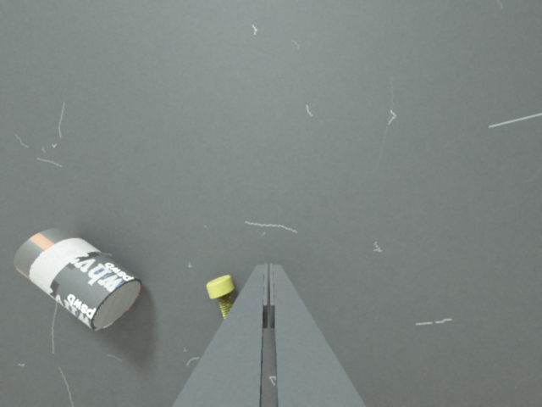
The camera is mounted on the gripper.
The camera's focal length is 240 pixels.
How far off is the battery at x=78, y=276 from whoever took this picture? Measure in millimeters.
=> About 105 mm.
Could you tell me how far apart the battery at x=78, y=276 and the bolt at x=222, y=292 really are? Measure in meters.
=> About 0.06 m.
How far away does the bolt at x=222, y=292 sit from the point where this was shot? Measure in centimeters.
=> About 10 cm.
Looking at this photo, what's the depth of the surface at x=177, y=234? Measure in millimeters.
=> About 120 mm.
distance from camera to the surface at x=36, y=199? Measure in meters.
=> About 0.14 m.
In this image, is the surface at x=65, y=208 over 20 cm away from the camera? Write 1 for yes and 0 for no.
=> 0
